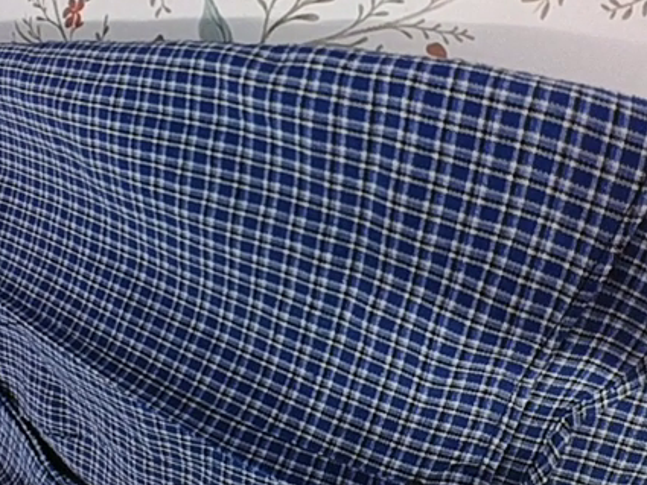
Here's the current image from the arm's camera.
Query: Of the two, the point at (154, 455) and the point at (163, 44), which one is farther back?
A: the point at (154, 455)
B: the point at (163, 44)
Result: A
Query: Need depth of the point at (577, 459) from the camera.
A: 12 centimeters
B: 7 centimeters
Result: A
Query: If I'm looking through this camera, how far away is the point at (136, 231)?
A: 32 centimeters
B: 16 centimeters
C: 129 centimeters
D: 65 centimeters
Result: B
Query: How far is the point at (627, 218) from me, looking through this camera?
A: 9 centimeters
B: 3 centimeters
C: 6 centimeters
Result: A
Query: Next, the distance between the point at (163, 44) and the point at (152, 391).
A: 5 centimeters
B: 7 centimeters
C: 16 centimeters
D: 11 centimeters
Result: D
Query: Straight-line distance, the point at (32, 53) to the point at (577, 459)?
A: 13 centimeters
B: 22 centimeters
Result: B
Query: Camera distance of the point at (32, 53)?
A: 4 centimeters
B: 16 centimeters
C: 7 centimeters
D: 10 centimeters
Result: B
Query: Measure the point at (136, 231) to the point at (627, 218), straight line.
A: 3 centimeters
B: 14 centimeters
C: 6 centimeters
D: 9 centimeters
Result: B
